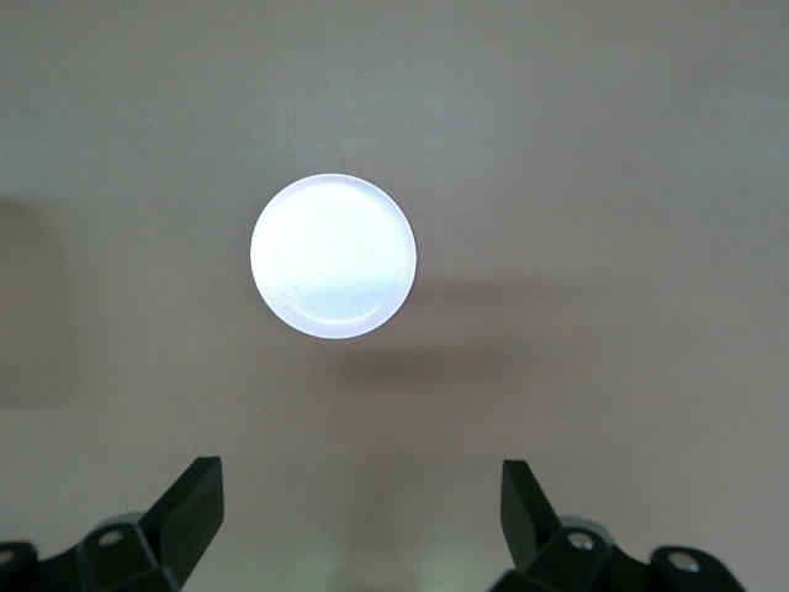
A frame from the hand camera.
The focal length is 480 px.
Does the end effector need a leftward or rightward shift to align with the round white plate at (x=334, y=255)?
It's left for the round white plate.
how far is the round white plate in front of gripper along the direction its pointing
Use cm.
About 39.3 cm.
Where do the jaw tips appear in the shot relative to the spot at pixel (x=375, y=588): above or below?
In the shot, the jaw tips are above the spot at pixel (x=375, y=588).
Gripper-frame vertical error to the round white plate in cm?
It's 6.3 cm up.
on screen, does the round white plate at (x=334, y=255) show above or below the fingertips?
In the picture, the round white plate at (x=334, y=255) is above the fingertips.
